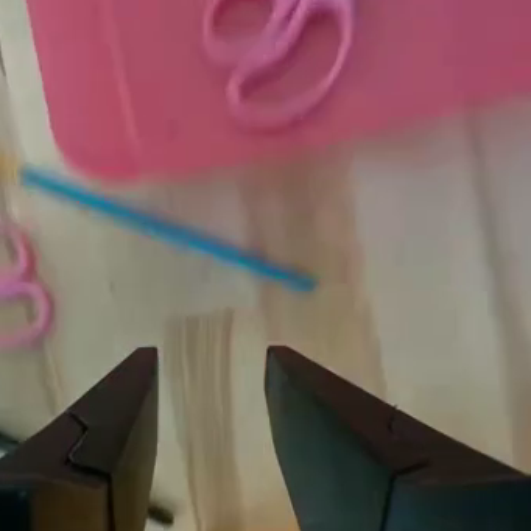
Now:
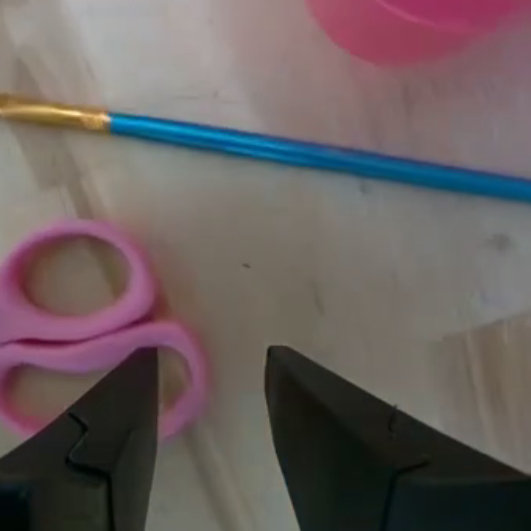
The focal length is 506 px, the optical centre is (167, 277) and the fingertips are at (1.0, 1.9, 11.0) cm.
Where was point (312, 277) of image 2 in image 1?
[111, 274]
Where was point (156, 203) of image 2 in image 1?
[40, 222]
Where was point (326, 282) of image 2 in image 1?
[117, 278]
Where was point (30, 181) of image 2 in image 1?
out of view
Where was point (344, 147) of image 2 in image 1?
[137, 211]
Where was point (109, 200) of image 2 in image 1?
[17, 215]
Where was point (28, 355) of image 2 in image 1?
out of view
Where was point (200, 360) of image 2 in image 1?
[48, 305]
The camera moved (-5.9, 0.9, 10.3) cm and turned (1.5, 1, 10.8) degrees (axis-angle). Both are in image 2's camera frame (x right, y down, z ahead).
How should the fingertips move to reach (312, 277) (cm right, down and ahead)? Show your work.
Same point in image 1: (111, 274)
Lens distortion: small
With the camera's turn undone = (111, 274) rotated by (-1.5, -1, -10.8) degrees = (104, 299)
Shift in x = 104 - 312 = -208 px
Pixels from centre = 104 - 167 = -63 px
Depth = (focal length × move right - pixels from centre × move ahead) / shift = (506 × (-5.9) - (-63) × 10.3) / (-208) = (-2985.4 - (-648.9)) / (-208) = -2336.5 / (-208) = 11.2 cm
Right of the camera = (x - centre x) × depth / focal length = (312 - 167) × 11.2 / 506 = 3.2 cm
Down from the camera = (y - centre y) × depth / focal length = (277 - 277) × 11.2 / 506 = 0.0 cm
Offset = (right, down, depth) - fingertips = (3.2, 0.0, 11.2) - (1.0, 1.9, 11.0) = (2.2, -1.9, 0.2) cm
If I closed now, would that point be between the fingertips? maybe
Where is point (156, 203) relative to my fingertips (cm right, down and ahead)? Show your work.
Same point in image 1: (40, 222)
Lens distortion: small
With the camera's turn undone = (40, 222) rotated by (-1.5, -1, -10.8) degrees = (24, 261)
Shift in x = 24 - 156 = -132 px
Pixels from centre = 24 - 167 = -143 px
Depth = (focal length × move right - pixels from centre × move ahead) / shift = (506 × (-5.9) - (-143) × 10.3) / (-132) = (-2985.4 - (-1472.9)) / (-132) = -1512.5 / (-132) = 11.5 cm
Right of the camera = (x - centre x) × depth / focal length = (156 - 167) × 11.5 / 506 = -0.2 cm
Down from the camera = (y - centre y) × depth / focal length = (203 - 277) × 11.5 / 506 = -1.7 cm
Offset = (right, down, depth) - fingertips = (-0.2, -1.7, 11.5) - (1.0, 1.9, 11.0) = (-1.2, -3.6, 0.5) cm
If I closed now, would that point be between the fingertips? no
